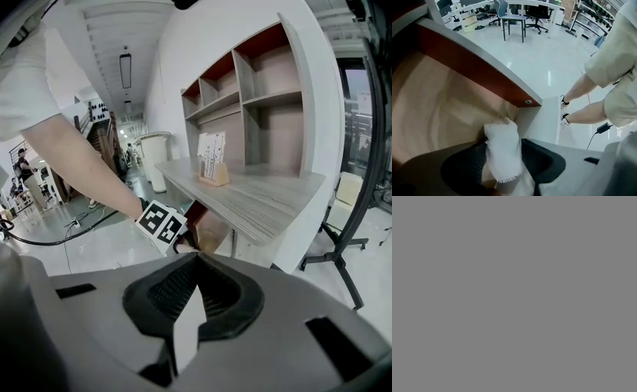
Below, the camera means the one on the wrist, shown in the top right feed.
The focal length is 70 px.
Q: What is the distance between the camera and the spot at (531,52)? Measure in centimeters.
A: approximately 114.5 centimeters
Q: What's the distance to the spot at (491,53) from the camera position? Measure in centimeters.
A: approximately 108.1 centimeters
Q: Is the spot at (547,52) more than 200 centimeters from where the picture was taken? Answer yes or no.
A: no
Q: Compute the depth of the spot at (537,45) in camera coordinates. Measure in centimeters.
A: approximately 125.8 centimeters
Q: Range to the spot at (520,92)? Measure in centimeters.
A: approximately 10.8 centimeters
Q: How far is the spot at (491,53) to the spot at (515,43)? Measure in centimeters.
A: approximately 49.5 centimeters
